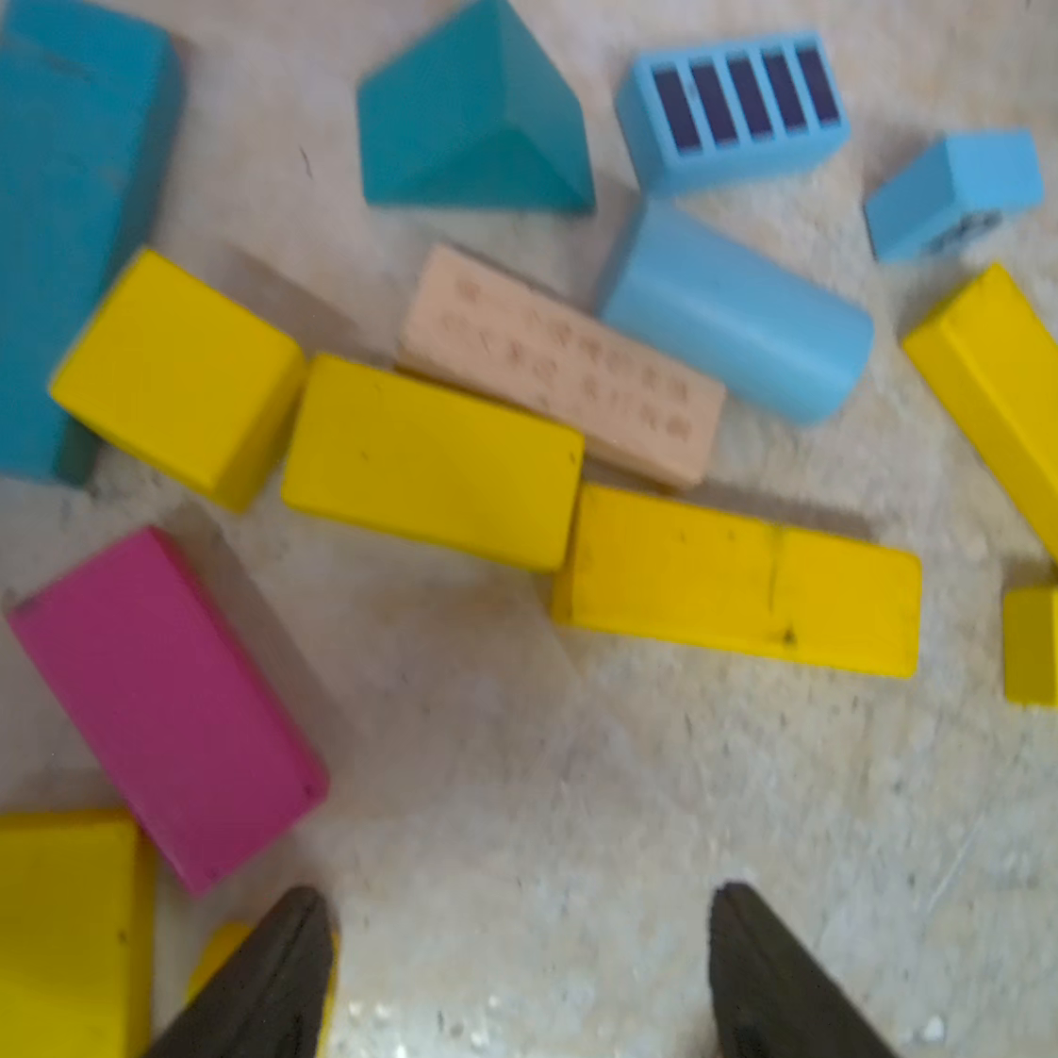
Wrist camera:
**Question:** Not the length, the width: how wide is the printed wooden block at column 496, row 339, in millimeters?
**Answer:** Around 24 millimeters across.

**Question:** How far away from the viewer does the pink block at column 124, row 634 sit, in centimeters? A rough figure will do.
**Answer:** Close to 12 centimeters.

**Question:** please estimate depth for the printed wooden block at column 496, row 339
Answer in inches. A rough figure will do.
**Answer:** 6 inches.

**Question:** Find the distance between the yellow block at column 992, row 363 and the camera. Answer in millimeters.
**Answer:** Estimated at 172 millimeters.

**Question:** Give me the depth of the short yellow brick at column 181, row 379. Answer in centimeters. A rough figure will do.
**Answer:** Its depth is about 11 centimeters.

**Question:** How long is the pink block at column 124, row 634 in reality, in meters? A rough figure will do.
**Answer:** Probably 0.06 meters.

